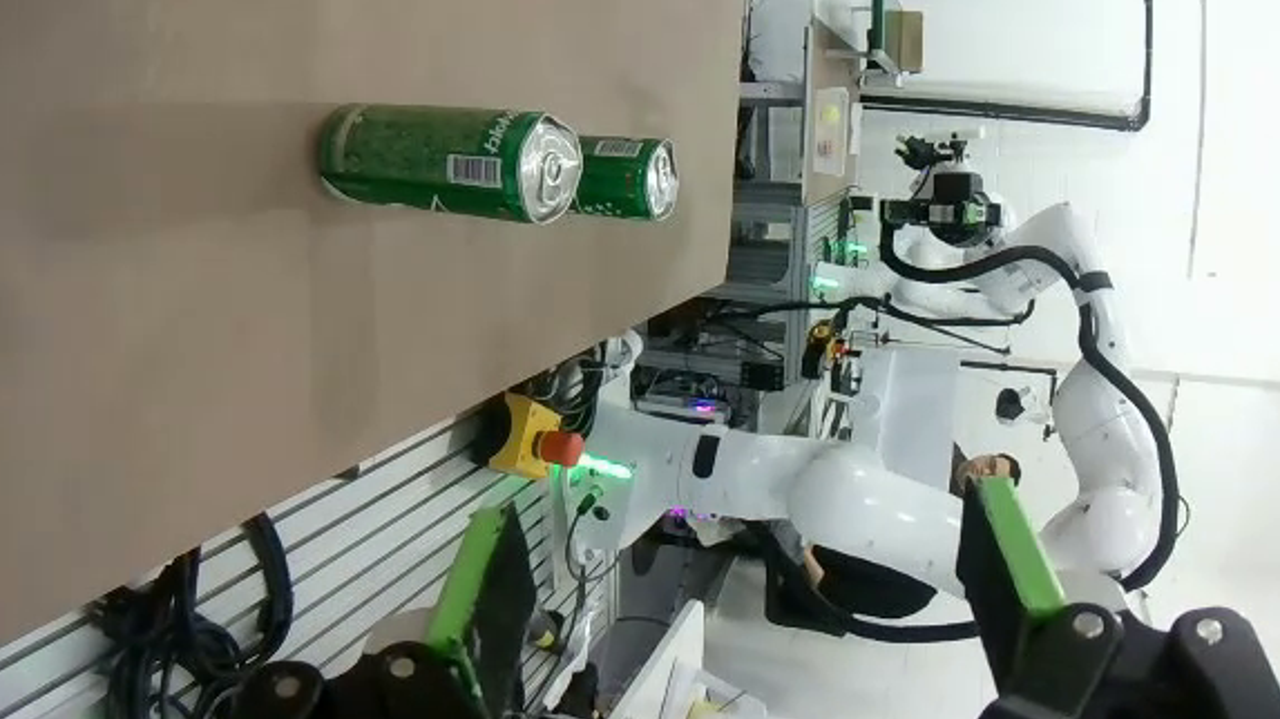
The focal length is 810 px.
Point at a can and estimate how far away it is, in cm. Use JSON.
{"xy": [490, 164], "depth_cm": 34.7}
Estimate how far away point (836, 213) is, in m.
3.014
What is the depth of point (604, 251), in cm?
75.1
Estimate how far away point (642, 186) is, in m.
0.475
